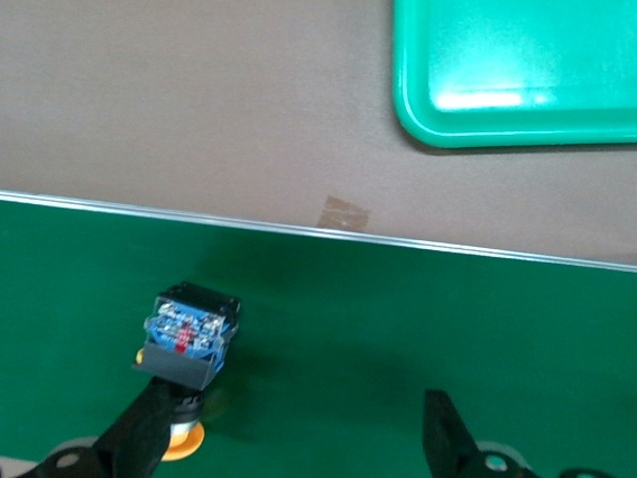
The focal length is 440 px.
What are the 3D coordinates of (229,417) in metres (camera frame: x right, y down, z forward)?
(-0.047, 0.095, 0.229)

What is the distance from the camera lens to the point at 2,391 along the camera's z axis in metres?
0.247

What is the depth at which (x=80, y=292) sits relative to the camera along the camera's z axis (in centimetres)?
23.2

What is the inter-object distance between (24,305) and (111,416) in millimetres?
77

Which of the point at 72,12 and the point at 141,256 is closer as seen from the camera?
the point at 141,256

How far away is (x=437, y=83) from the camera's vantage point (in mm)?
258

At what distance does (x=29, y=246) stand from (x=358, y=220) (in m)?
0.185

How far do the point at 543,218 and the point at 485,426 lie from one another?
13.0 centimetres

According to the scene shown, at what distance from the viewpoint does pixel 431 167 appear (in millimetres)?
266

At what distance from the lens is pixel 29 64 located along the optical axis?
0.961 feet

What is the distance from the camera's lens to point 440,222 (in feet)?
0.887

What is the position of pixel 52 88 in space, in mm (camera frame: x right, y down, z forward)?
(-178, -101, 293)

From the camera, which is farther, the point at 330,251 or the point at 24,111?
the point at 24,111

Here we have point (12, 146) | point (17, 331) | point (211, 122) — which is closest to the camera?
point (17, 331)

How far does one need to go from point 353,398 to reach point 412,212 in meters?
0.118

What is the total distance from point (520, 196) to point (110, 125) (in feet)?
0.881

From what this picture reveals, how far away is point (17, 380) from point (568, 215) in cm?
33.4

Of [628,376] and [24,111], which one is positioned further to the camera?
[24,111]

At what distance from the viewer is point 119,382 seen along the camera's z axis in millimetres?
235

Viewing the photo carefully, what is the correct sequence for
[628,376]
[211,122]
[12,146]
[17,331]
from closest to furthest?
[628,376] → [17,331] → [211,122] → [12,146]

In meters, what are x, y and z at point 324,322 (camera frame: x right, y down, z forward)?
(0.003, 0.041, 0.216)

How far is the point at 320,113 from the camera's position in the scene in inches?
10.68

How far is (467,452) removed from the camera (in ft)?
0.366
